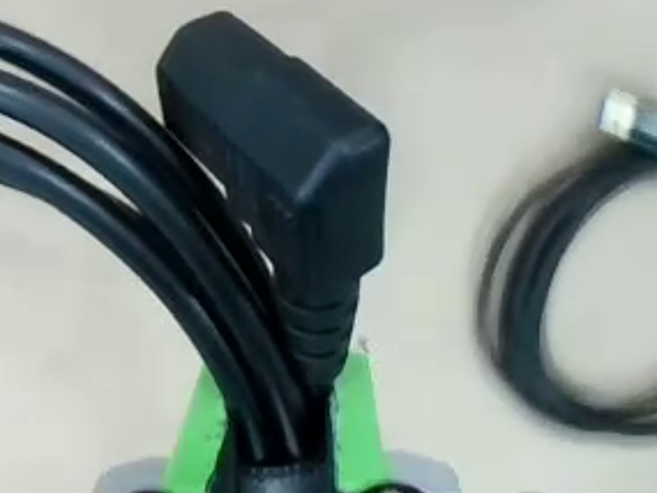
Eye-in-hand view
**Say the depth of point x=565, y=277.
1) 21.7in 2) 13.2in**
2

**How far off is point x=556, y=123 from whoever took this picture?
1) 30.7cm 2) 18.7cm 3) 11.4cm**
1

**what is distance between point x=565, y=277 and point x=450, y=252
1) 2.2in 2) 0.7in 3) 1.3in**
1

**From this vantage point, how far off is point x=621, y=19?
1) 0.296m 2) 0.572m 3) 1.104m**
1

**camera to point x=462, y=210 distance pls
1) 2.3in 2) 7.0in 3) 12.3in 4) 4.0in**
3

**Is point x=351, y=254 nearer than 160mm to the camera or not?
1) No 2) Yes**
2

